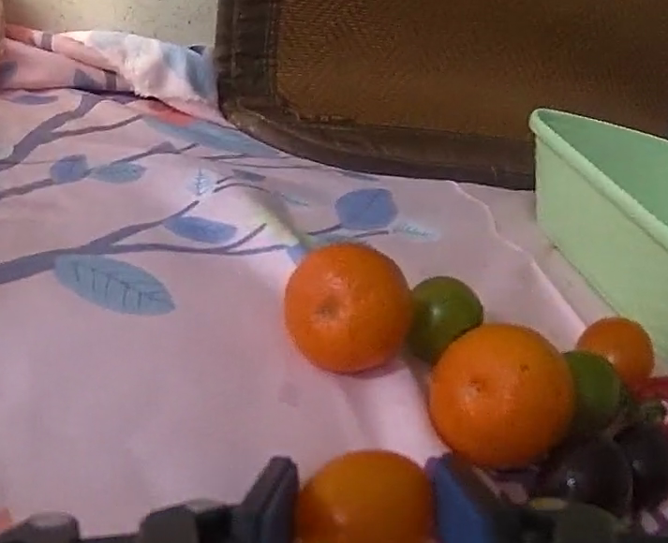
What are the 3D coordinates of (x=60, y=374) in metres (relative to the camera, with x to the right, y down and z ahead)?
(-0.075, 0.027, 0.180)

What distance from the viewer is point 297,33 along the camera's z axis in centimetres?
40.0

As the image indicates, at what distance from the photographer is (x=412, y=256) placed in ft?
0.94

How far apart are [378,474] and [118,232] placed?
5.74 inches

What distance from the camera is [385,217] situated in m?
0.31

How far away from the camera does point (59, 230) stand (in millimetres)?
236

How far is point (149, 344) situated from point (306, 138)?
19.2 centimetres

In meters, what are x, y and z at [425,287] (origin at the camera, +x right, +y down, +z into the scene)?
(0.030, 0.005, 0.226)

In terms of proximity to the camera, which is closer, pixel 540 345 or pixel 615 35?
pixel 540 345

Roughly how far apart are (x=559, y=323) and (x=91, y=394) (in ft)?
0.59

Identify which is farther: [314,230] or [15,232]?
[314,230]

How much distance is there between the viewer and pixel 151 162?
0.30 metres

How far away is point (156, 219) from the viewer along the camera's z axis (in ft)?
0.86

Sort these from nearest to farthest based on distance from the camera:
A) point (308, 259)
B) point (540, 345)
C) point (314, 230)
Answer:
point (540, 345) → point (308, 259) → point (314, 230)

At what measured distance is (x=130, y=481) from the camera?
0.16 m

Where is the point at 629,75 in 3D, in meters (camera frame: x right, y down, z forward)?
(0.216, -0.148, 0.471)

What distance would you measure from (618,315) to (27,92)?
1.051 feet

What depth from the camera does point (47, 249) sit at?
22.5 centimetres

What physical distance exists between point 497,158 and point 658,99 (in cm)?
19.1

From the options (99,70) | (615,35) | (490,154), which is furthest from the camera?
(615,35)

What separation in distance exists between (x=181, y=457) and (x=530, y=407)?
0.09 m

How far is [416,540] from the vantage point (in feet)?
0.47

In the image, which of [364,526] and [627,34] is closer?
[364,526]
